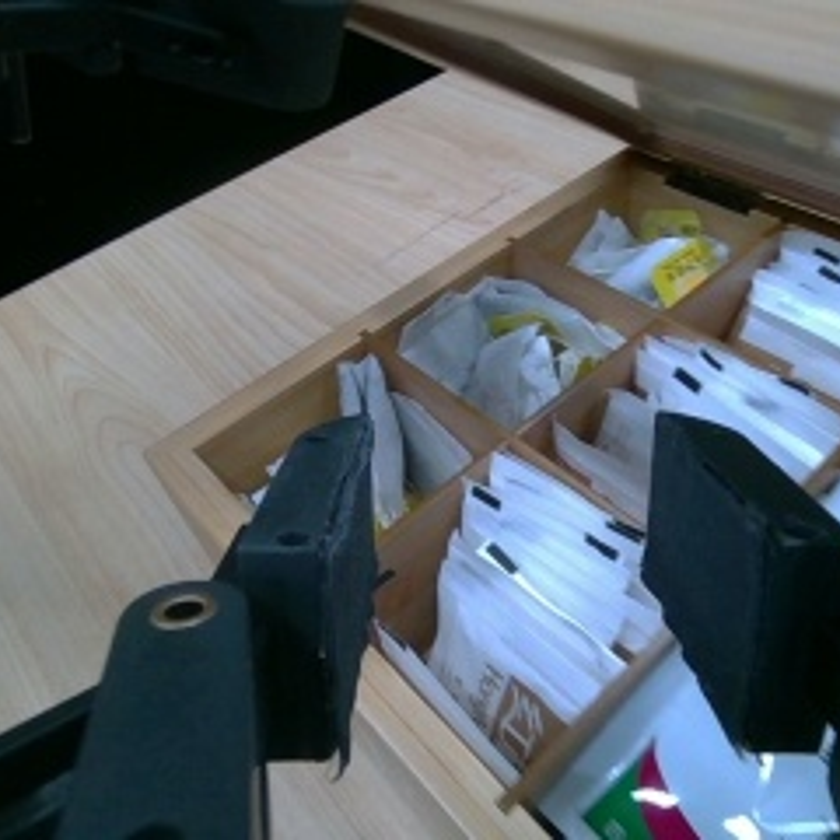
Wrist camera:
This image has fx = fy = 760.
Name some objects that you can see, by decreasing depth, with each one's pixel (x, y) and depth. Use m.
white paper packet: [446, 337]; 0.274 m
white plastic snack bag: [362, 383]; 0.244 m
white paper packet: [512, 379]; 0.241 m
white paper packet: [624, 484]; 0.210 m
white plastic snack bag: [663, 764]; 0.162 m

